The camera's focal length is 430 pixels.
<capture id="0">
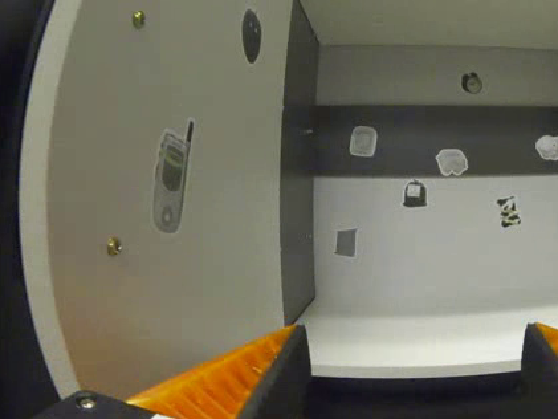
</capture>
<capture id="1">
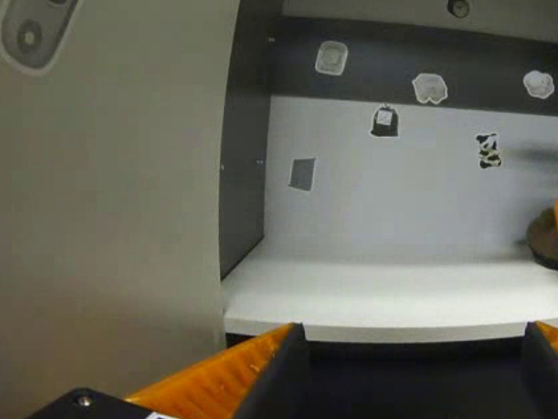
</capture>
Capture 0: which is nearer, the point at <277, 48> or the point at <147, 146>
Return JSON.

{"estimate": "point at <147, 146>"}

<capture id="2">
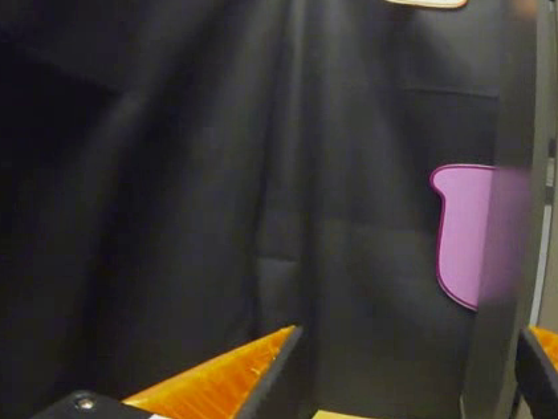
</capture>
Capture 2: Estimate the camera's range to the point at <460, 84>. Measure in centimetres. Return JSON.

{"estimate_cm": 66.1}

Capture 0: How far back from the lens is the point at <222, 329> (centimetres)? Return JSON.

{"estimate_cm": 23.6}

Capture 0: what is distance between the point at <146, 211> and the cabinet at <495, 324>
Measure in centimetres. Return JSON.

{"estimate_cm": 42.8}

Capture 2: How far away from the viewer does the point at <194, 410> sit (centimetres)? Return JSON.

{"estimate_cm": 10.0}

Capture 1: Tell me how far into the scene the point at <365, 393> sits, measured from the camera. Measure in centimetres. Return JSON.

{"estimate_cm": 45.4}

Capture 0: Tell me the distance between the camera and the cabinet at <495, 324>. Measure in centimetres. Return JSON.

{"estimate_cm": 43.5}

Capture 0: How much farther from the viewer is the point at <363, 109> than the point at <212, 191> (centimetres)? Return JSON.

{"estimate_cm": 36.6}

